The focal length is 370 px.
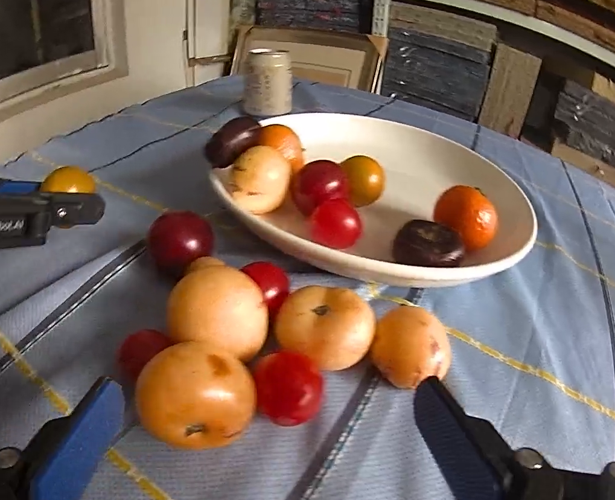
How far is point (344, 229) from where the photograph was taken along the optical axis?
0.22 meters

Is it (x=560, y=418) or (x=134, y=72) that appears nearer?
(x=560, y=418)

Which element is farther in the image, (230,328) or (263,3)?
(263,3)

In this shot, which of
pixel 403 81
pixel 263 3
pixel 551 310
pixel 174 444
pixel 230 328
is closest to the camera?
pixel 174 444

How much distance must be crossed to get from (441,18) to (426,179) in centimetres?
112.9

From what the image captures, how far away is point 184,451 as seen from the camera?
0.13 metres

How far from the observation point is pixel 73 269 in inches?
8.17

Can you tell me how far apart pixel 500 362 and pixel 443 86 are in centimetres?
128.1

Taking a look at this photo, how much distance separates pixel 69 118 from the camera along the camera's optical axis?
99.5 centimetres

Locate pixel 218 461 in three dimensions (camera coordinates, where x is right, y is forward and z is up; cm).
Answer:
(-3.4, 12.7, -8.4)

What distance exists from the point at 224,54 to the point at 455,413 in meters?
1.72

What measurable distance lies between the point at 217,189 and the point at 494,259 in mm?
178

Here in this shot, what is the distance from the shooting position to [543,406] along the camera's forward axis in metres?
0.16

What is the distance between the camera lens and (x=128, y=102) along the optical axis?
118.9 centimetres

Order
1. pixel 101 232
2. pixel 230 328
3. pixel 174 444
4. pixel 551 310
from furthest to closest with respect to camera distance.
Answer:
1. pixel 101 232
2. pixel 551 310
3. pixel 230 328
4. pixel 174 444

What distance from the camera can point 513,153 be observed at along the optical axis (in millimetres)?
495

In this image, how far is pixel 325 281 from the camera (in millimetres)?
206

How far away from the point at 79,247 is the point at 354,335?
198mm

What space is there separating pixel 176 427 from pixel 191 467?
28 millimetres

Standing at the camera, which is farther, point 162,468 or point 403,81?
point 403,81

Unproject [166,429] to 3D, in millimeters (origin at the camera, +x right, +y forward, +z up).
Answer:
(-48, 111, -62)

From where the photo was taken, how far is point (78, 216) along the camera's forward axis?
0.17m

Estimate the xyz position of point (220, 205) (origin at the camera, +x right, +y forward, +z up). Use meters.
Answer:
(-0.067, 0.280, 0.035)
